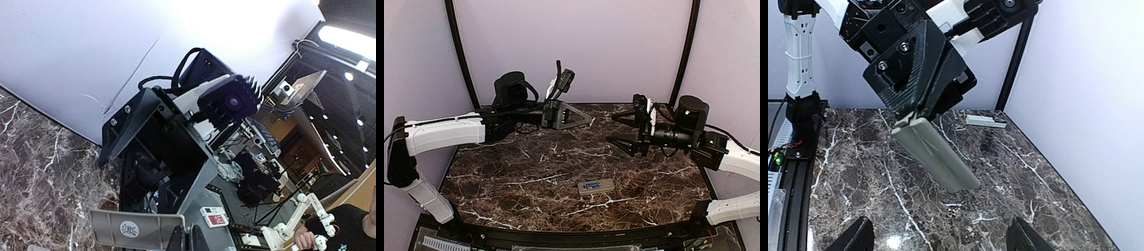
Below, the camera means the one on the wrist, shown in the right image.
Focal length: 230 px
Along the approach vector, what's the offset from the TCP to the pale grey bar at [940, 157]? 1.3 inches forward.
